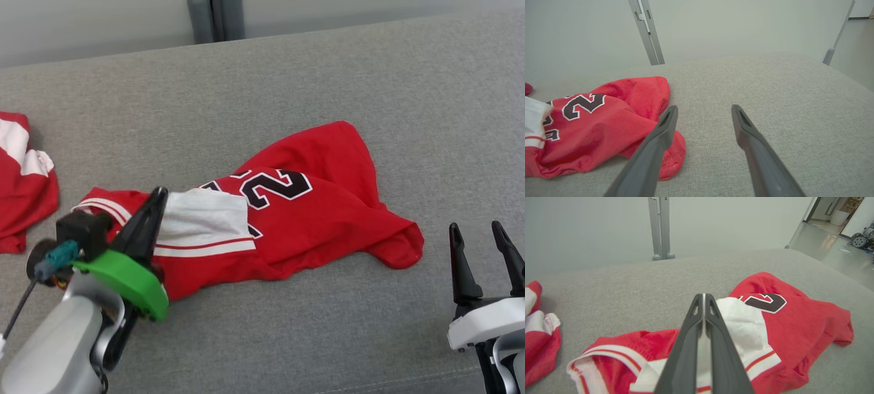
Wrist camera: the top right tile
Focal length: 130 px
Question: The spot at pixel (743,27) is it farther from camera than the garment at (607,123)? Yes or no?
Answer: yes

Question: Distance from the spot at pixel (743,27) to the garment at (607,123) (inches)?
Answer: 27.3 in

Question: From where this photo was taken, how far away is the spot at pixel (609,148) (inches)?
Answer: 6.1 in

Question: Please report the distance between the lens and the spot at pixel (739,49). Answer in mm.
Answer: 710 mm

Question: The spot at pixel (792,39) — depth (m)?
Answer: 0.690 m

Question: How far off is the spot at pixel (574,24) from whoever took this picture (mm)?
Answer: 598 mm

